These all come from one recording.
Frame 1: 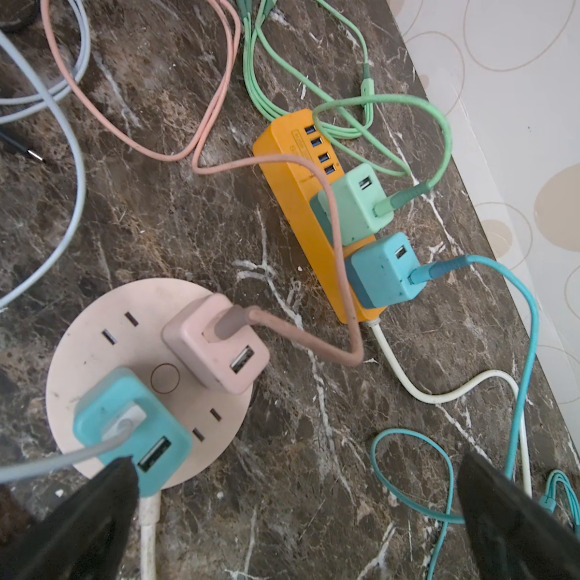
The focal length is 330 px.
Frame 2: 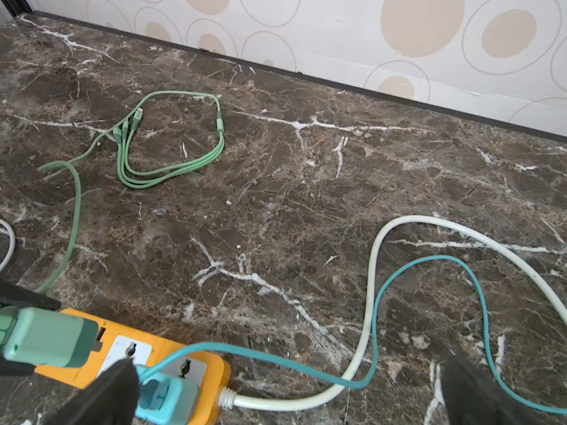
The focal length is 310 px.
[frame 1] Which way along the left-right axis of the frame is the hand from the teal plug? left
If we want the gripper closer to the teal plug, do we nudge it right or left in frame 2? left
